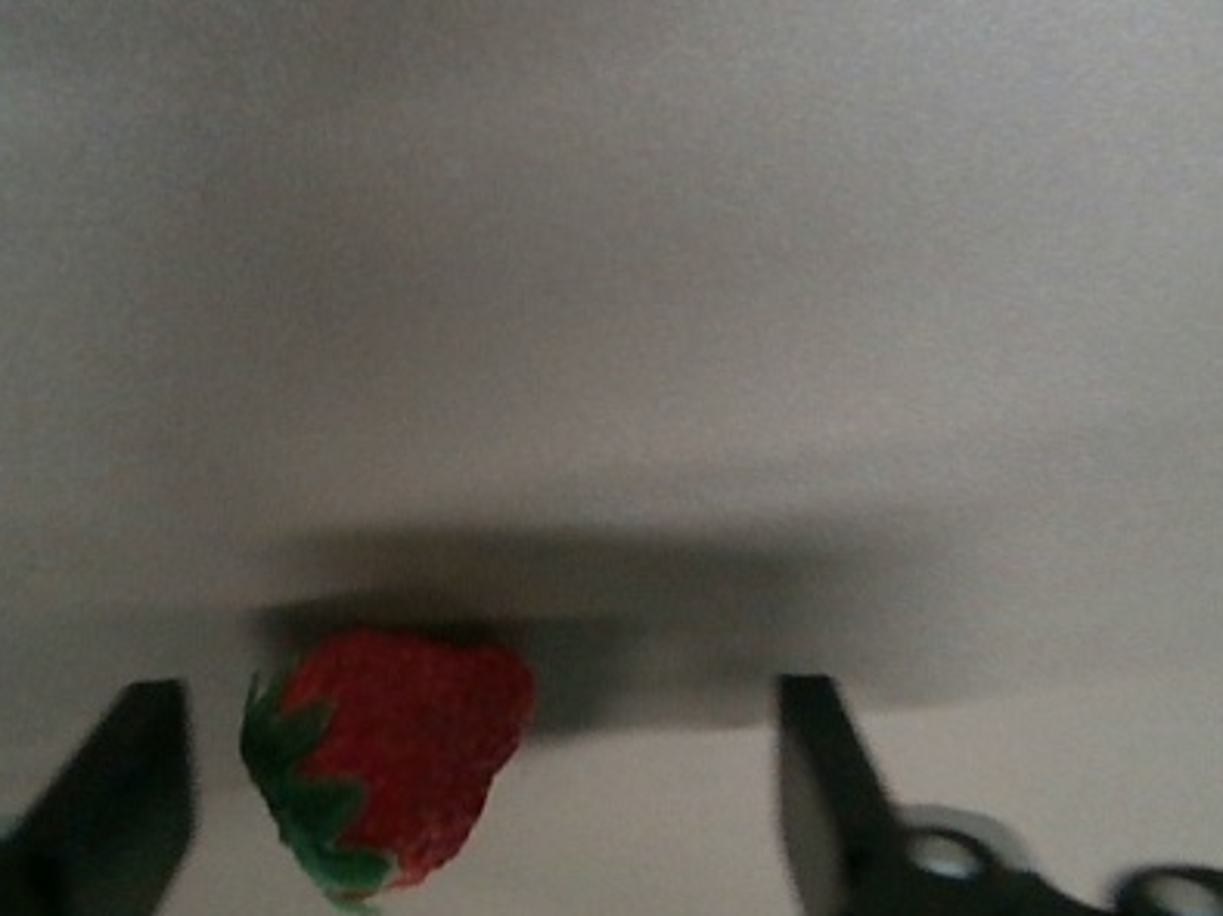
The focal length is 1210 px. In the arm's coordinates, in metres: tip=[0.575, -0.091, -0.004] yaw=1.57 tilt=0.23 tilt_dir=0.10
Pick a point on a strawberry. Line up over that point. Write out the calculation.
Strawberry: at (374, 749)
Going straight down, the gripper lands at: (484, 718)
Offset right in the picture ≈ -0.012 m
Offset up in the picture ≈ 0.012 m (measured parallel to the ground, though from here the point appears below the landing spot)
Picture right, in the arm's axes = (cos(yaw), sin(yaw)) = (cos(1.57), sin(1.57)) = (0.001, 1.000)
Picture up, in the arm's axes = (-sin(yaw), cos(yaw)) = (-1.000, 0.001)
Move = offset right · picture right + offset up · picture up = -0.012 · (0.001, 1.000) + 0.012 · (-1.000, 0.001) = (-0.012, -0.012) m
Goal = tip + move = (0.575, -0.091) + (-0.012, -0.012) = (0.563, -0.103) m
Length of the move = √((-0.012)² + (-0.012)²) = 0.017 m
Lined up already (within 0.02 m)? 0.017 < 0.02, so yes
